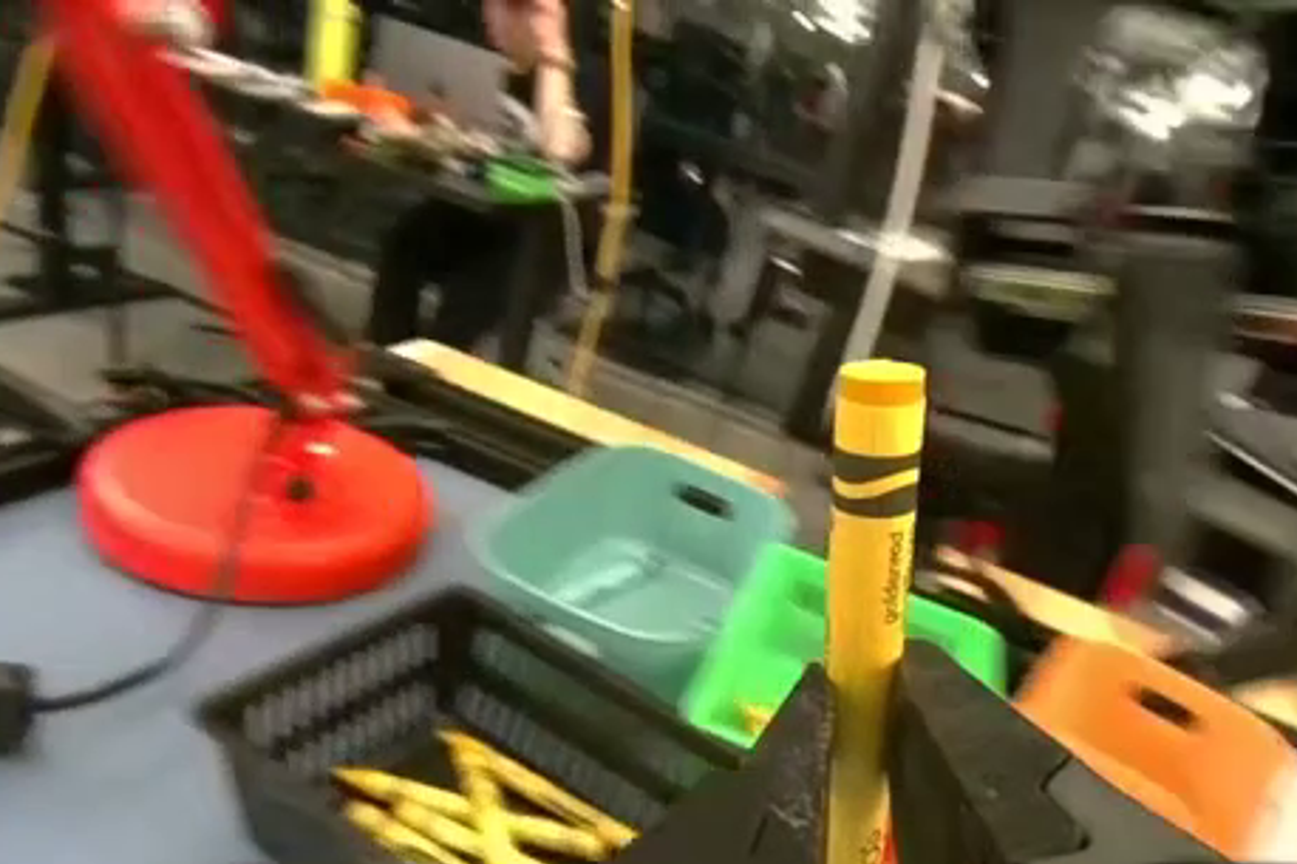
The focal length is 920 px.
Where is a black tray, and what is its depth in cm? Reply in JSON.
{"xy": [454, 664], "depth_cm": 34.6}
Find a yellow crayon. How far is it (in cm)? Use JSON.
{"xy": [882, 406], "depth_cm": 8.9}
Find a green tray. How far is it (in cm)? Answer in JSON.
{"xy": [780, 584], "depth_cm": 43.7}
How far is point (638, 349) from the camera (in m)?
3.49
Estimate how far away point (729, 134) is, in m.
3.16
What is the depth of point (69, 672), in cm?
32.0
